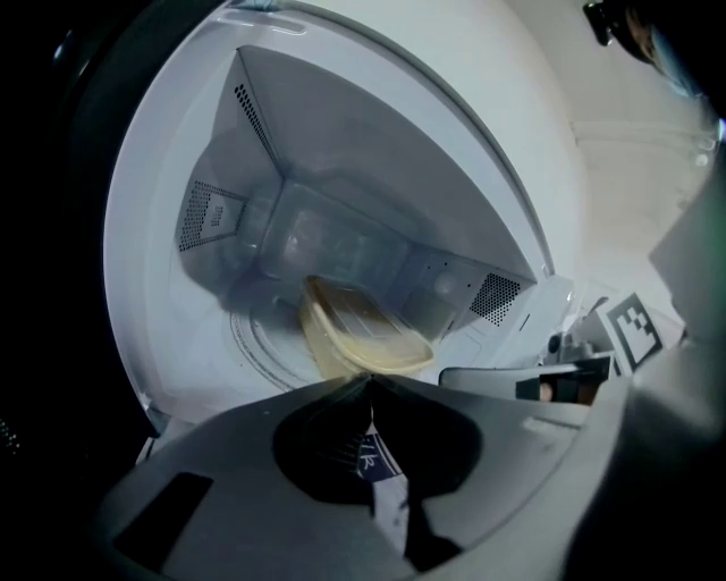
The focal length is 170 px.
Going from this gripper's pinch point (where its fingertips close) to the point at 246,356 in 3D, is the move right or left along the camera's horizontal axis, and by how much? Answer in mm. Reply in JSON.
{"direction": "left", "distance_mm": 104}

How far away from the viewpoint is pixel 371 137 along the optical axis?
0.076 m

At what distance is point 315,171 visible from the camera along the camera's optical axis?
180 millimetres

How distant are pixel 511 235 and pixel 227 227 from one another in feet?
0.936

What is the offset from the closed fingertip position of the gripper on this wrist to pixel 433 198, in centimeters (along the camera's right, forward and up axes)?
(4.6, 1.0, 12.5)

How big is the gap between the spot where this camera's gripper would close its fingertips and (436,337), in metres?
0.167

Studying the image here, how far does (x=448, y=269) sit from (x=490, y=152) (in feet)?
0.689

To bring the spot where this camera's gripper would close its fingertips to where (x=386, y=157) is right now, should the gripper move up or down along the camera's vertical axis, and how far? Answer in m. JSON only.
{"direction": "up", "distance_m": 0.137}

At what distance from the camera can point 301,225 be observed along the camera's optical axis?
293mm

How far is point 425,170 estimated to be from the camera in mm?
86

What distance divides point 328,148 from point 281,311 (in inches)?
7.31

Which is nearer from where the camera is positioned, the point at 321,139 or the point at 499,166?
the point at 499,166

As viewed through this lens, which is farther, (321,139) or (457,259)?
(457,259)

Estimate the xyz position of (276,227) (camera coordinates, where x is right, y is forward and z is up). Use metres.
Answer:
(-0.158, 0.276, 0.111)

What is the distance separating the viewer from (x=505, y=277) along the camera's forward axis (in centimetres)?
17.7

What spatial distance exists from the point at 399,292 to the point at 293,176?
28.8 cm

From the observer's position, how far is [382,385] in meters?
0.092

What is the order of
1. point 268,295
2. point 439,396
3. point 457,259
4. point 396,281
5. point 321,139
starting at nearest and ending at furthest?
point 439,396, point 321,139, point 268,295, point 457,259, point 396,281

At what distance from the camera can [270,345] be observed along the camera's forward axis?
14.1cm

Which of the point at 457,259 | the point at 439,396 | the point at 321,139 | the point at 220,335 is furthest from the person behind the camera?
the point at 457,259

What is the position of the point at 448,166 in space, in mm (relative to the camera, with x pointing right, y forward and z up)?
(42, 70, 62)

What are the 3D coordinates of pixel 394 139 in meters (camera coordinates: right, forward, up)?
(0.014, 0.069, 0.075)

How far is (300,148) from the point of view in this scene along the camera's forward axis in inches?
4.71

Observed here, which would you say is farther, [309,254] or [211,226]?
[309,254]

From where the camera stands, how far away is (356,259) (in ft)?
1.147

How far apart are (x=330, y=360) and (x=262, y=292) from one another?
157mm

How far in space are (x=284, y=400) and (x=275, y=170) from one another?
237 mm
